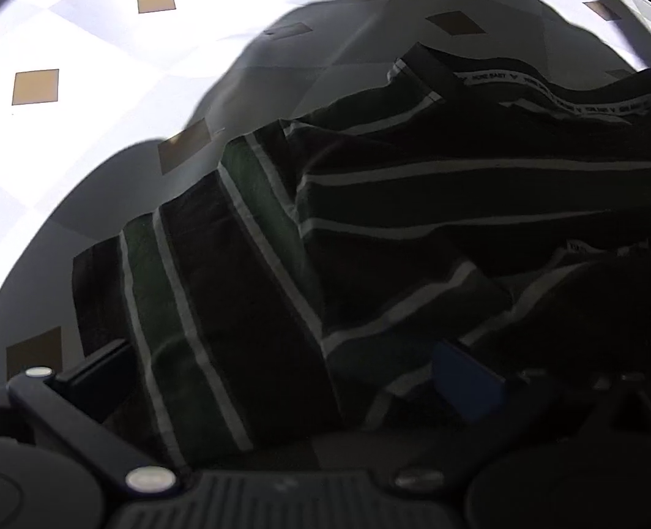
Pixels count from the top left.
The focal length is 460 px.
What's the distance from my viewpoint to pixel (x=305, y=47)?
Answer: Around 37.1 cm.
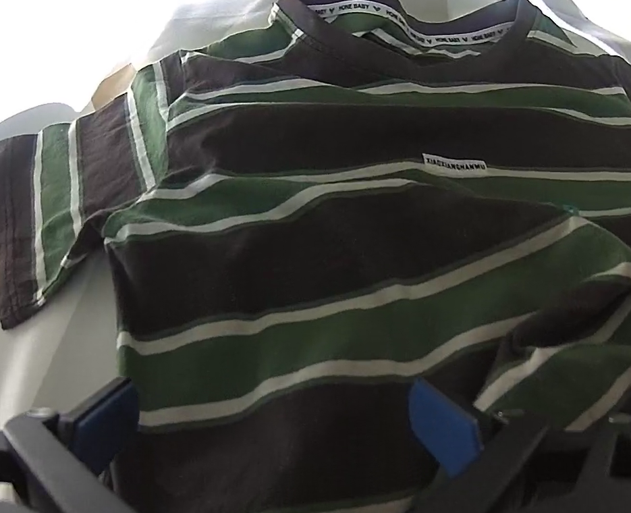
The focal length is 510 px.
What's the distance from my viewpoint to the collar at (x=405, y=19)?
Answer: Around 31.7 cm.
